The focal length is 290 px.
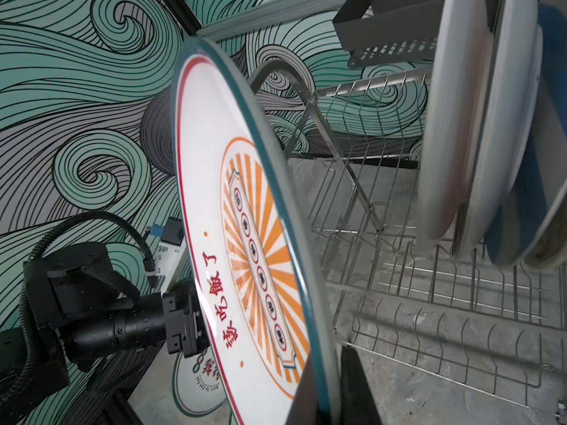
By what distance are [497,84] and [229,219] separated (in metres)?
0.153

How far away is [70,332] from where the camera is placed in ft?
1.196

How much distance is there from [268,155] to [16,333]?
0.409 metres

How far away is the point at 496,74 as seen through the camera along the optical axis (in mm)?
107

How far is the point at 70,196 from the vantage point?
0.662 metres

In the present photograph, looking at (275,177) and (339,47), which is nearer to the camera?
(275,177)

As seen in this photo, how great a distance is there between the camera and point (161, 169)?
0.768 meters

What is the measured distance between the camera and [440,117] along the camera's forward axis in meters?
0.125

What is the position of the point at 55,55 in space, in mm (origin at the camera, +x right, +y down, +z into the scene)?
(-414, -275, 606)

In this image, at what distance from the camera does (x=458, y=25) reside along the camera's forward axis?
4.74 inches

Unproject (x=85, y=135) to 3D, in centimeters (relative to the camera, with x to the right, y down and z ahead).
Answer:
(-39.2, -15.0, 65.8)

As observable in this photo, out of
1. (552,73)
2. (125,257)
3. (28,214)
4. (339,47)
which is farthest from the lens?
(125,257)

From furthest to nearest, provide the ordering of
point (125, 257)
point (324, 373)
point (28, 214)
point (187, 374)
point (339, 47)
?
1. point (125, 257)
2. point (187, 374)
3. point (28, 214)
4. point (339, 47)
5. point (324, 373)

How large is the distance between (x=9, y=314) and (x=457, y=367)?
0.793m

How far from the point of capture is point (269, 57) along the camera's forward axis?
693 mm

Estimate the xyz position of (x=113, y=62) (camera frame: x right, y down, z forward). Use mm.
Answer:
(-348, -297, 663)

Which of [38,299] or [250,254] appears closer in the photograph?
[250,254]

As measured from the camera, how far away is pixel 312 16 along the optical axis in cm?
53.8

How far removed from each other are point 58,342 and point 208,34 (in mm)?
632

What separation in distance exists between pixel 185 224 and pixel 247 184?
4.29 inches

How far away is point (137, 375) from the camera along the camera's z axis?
77.9 cm

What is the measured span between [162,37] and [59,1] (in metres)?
0.177
